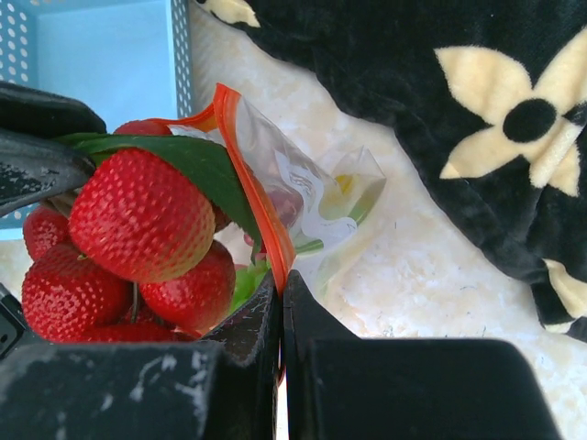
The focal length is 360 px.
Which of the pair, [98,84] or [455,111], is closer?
[455,111]

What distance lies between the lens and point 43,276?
121mm

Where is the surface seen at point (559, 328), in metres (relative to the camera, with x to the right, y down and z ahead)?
(0.257, 0.102, 0.342)

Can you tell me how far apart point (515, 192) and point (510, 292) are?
0.148 metres

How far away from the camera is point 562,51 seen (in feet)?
0.761

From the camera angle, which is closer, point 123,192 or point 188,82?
point 123,192

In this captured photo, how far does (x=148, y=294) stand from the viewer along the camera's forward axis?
0.401ft

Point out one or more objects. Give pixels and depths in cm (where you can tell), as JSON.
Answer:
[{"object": "strawberries", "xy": [138, 215], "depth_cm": 9.5}, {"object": "clear zip-top bag", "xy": [316, 196]}]

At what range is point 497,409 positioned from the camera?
30mm

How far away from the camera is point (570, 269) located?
0.997ft

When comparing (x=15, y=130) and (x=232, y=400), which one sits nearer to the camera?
(x=232, y=400)

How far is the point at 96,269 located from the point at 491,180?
0.308 meters

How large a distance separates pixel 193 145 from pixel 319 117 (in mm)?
315

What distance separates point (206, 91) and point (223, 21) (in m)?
0.080

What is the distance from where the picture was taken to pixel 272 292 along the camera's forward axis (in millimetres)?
111

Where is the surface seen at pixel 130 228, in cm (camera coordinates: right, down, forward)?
(-4.3, 0.1, 9.5)

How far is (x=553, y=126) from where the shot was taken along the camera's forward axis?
9.95 inches

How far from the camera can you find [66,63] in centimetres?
43.3
